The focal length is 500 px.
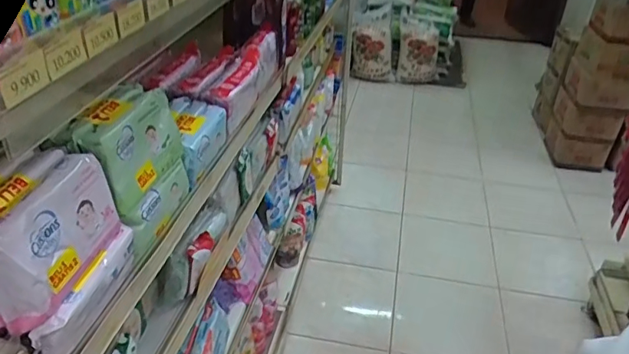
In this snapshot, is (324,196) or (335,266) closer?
(335,266)

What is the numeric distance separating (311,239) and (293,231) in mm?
179

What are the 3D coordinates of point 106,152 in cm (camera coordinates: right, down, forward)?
(-22.4, -2.6, 54.2)

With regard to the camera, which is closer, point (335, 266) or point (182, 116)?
point (182, 116)

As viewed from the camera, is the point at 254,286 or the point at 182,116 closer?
the point at 182,116

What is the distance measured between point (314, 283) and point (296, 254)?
270 mm

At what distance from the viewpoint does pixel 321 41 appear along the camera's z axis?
73.90 inches

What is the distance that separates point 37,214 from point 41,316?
8.8cm

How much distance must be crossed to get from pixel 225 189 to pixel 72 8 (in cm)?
61.0

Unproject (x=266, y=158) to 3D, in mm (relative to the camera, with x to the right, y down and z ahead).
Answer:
(-121, -48, 1274)

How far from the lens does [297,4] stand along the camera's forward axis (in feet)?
4.291

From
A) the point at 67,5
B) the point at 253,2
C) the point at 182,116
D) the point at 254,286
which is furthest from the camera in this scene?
the point at 254,286

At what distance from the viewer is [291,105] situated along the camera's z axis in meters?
1.351

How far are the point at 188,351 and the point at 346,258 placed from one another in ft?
3.615

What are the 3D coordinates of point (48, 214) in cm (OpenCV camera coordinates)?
(-24.0, 3.4, 45.4)

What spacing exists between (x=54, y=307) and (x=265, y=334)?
113.0cm

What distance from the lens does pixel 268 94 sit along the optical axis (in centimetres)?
114.8

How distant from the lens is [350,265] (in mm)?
2040

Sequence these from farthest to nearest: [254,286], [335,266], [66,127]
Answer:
[335,266] → [254,286] → [66,127]

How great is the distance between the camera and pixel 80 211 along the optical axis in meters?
0.492

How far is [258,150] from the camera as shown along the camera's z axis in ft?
3.942

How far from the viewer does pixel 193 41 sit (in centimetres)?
101.0

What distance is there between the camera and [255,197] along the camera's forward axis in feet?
3.922
